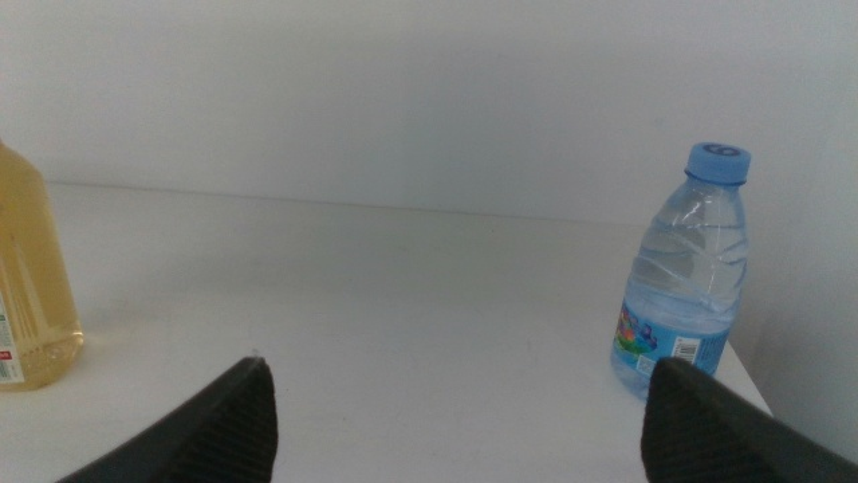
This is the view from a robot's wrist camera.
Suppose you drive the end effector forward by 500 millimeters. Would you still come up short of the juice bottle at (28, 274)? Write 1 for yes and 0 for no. 0
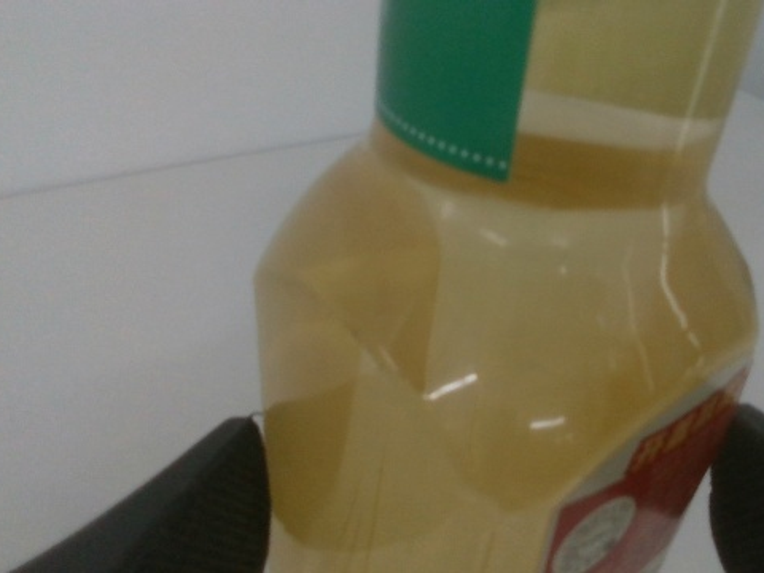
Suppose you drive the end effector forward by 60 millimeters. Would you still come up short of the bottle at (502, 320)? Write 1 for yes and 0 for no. 1
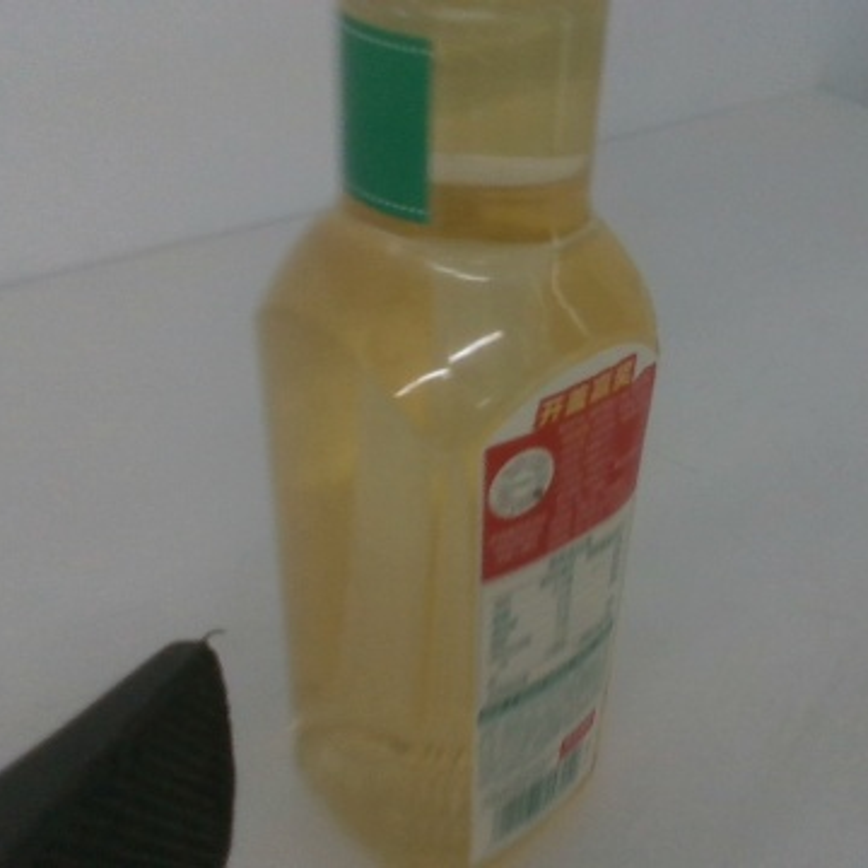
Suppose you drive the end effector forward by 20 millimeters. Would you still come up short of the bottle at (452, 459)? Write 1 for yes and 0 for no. 1
